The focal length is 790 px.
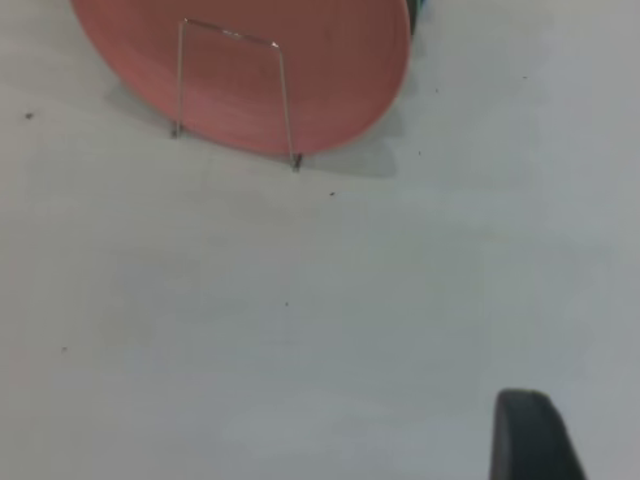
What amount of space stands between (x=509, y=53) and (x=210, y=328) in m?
0.312

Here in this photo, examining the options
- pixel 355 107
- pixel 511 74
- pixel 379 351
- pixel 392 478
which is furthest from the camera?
pixel 511 74

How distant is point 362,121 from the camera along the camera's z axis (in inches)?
19.64

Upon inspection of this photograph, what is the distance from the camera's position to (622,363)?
0.464m

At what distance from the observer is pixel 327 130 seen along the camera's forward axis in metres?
0.516

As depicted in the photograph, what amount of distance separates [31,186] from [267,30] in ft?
0.579

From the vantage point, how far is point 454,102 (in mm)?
565

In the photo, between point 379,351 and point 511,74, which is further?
point 511,74

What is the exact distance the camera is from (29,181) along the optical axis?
50.4cm

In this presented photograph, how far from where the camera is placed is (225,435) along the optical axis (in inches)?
16.71

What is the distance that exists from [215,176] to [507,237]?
19.3 cm

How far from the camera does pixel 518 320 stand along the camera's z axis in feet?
1.554

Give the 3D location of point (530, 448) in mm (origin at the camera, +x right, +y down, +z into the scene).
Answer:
(27, 27, 103)

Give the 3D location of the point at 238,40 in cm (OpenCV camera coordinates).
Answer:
(-5.2, -12.6, 50.7)

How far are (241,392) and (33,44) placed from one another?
0.301 m

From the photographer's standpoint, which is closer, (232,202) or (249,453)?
(249,453)

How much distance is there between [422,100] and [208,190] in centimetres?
16.8

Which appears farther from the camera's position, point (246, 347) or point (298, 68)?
point (298, 68)

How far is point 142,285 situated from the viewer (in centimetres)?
47.0

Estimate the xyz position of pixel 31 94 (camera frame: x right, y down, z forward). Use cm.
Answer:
(-19.4, -9.8, 54.2)

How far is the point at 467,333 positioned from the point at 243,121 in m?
0.203

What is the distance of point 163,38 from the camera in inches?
20.17

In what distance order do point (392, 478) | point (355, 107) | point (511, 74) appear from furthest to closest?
point (511, 74)
point (355, 107)
point (392, 478)
